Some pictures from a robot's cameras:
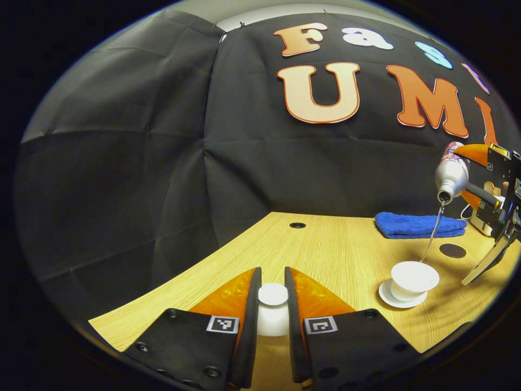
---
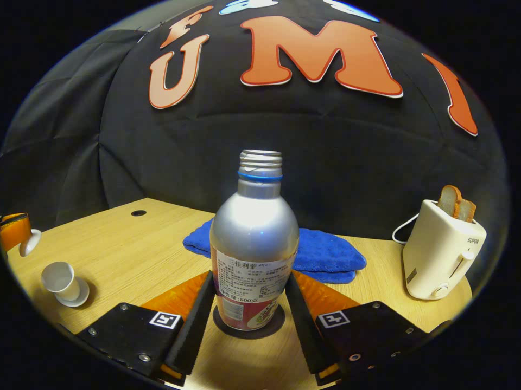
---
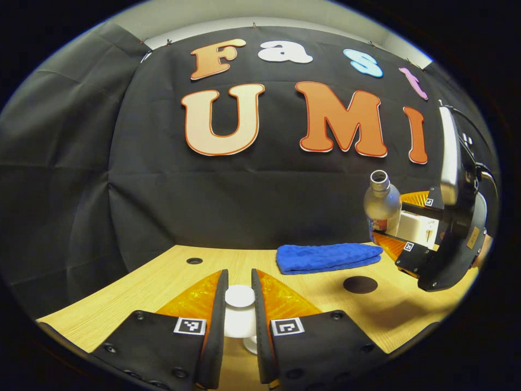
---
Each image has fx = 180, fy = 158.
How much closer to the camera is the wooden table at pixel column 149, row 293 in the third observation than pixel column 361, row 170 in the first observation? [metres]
0.265 metres.

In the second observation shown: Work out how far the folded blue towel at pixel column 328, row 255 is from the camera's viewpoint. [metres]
0.278 metres.

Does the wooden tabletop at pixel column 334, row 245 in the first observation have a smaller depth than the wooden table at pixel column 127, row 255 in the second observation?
No.

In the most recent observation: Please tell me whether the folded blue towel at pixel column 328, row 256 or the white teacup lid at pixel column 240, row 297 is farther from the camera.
The folded blue towel.

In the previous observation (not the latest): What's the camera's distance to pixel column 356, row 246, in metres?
0.359 metres.

